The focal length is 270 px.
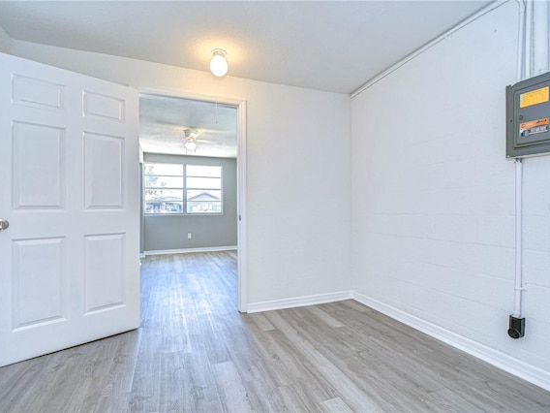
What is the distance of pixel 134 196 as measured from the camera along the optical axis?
2343mm

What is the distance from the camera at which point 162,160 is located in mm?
6469

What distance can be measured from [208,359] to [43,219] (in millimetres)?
1530

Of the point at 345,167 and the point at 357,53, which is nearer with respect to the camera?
the point at 357,53

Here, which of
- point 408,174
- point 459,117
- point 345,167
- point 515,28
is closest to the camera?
point 515,28

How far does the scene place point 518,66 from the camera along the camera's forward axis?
1684mm

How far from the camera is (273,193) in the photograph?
9.61 ft

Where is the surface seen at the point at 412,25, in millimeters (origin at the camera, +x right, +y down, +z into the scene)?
(1018, -1332, 2029)

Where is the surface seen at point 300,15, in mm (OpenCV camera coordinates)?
(176, -1317, 1888)

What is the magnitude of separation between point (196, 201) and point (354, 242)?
4.68 metres

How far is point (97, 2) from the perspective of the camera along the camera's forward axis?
1770 mm

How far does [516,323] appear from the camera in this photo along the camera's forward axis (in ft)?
5.43

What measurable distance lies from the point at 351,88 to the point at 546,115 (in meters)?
1.87

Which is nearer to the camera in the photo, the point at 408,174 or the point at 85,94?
the point at 85,94

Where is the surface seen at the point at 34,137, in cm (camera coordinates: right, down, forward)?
(-169, -49, 191)

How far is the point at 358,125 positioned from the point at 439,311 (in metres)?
2.02

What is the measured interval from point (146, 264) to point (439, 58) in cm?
542

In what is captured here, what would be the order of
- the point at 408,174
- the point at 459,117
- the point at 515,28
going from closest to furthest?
the point at 515,28 → the point at 459,117 → the point at 408,174

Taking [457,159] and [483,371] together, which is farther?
[457,159]

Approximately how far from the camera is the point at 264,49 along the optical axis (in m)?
2.29

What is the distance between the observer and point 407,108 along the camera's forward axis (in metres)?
2.49

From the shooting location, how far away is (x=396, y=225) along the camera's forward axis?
8.61 feet

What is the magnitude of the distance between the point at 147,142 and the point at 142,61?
318 cm
